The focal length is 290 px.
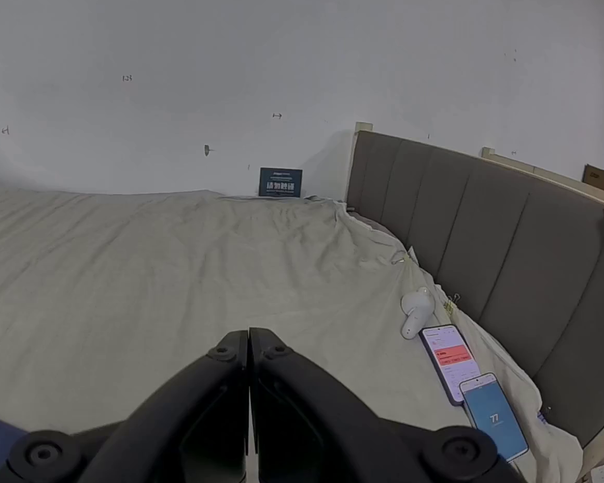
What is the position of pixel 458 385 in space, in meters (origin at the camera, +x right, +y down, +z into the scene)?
(0.247, 0.225, 0.389)

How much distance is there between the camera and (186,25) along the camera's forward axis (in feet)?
2.76

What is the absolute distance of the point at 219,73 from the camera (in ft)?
3.14

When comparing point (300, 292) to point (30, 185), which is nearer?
point (300, 292)

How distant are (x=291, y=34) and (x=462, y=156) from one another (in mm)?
822

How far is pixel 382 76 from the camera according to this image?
43.76 inches

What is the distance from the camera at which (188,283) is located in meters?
0.55

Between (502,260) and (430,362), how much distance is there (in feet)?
0.70

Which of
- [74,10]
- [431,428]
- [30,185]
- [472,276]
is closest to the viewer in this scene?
[431,428]

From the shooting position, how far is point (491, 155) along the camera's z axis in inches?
53.52

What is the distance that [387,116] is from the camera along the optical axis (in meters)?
1.19

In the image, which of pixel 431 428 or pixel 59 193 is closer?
pixel 431 428

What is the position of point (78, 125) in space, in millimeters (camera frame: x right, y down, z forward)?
(-894, -452, 883)

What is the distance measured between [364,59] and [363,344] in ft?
3.62

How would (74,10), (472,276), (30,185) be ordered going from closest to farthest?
(472,276) < (74,10) < (30,185)

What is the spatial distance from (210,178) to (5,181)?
3.358 feet

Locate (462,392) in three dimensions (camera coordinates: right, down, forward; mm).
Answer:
(248, 231, 377)

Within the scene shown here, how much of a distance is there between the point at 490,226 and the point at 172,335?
581 millimetres

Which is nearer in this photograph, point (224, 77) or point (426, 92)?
point (224, 77)

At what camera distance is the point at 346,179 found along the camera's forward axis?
4.166 ft

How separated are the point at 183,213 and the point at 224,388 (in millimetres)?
882

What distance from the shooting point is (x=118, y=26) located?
764mm

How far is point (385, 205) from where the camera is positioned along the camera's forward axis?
2.852 ft
